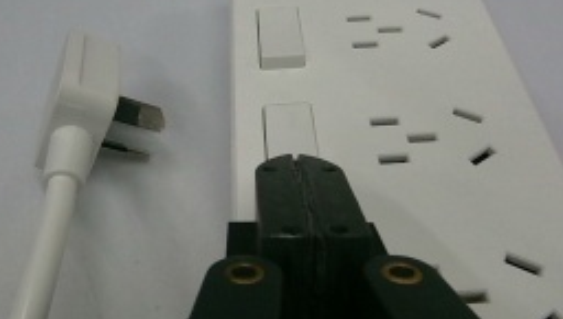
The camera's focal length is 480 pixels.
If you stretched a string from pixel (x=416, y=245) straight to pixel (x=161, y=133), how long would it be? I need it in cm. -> 9.3 cm
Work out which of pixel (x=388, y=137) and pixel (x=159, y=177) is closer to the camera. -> pixel (x=388, y=137)
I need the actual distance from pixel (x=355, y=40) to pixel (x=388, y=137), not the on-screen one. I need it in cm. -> 3.9 cm
